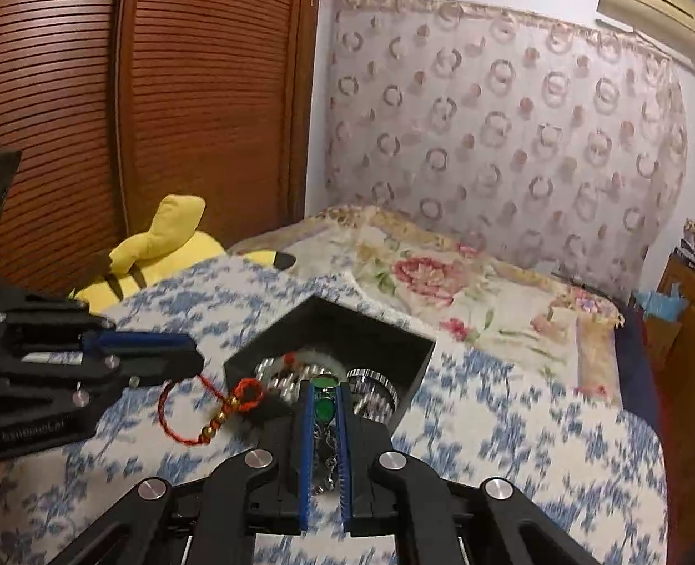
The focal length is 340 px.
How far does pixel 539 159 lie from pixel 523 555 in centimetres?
207.3

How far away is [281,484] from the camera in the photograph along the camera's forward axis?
7.0 cm

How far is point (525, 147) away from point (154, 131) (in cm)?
181.9

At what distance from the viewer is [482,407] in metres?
0.297

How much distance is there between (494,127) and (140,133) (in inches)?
69.85

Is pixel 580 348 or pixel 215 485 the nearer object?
pixel 215 485

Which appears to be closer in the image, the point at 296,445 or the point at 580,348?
the point at 296,445

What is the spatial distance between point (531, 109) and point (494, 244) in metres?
0.867

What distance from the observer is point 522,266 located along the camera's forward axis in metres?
1.931

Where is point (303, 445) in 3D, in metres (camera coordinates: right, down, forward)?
(-0.011, 0.043, 0.083)

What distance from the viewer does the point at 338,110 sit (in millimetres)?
2101

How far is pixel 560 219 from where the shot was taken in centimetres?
170.7

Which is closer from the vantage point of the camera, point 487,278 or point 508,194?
point 487,278

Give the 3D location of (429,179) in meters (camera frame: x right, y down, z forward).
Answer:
(0.514, -0.643, 2.020)

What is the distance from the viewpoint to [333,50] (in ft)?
6.309

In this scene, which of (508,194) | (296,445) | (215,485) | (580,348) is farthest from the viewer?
(508,194)

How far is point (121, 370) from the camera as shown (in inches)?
4.72

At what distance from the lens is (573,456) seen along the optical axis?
9.49 inches

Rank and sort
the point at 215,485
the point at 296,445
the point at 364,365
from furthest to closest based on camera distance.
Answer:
1. the point at 364,365
2. the point at 296,445
3. the point at 215,485

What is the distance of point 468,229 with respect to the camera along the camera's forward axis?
202.0cm

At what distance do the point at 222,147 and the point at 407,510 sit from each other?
1.152 m

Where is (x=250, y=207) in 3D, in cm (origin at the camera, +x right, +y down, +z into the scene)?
(-36.1, -28.6, 123.4)

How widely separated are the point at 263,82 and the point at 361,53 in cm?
117.7
